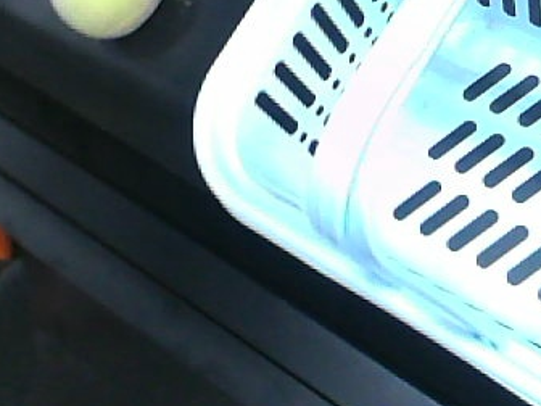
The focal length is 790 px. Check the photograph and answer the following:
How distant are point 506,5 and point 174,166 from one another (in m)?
0.219

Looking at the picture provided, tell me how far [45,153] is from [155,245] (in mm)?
99

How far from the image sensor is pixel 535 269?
41.8 centimetres

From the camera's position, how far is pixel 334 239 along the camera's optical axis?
235mm

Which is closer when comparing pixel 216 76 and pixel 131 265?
pixel 216 76

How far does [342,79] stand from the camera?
1.343ft

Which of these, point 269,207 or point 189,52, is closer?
point 269,207

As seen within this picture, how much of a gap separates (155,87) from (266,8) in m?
0.214

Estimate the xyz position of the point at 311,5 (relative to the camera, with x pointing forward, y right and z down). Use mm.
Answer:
(359, 19, -91)

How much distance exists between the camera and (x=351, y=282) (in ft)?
0.978

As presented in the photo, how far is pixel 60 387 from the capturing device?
1.664 ft

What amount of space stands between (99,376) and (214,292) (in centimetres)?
13.0

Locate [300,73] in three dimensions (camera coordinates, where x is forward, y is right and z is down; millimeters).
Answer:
(378, 14, -62)

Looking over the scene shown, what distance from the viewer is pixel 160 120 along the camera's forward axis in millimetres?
536

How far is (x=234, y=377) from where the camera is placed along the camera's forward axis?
1.292 feet

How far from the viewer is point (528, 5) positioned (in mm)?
415

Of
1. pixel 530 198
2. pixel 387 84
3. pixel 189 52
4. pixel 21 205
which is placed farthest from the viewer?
pixel 189 52

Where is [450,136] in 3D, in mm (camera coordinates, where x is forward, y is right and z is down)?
(454, 104, -38)

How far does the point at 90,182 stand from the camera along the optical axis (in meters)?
0.457

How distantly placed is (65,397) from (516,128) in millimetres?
309

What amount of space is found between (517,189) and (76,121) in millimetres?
274

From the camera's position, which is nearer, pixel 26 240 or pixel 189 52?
pixel 26 240

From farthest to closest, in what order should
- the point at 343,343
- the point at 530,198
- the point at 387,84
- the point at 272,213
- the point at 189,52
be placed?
the point at 189,52, the point at 530,198, the point at 343,343, the point at 272,213, the point at 387,84
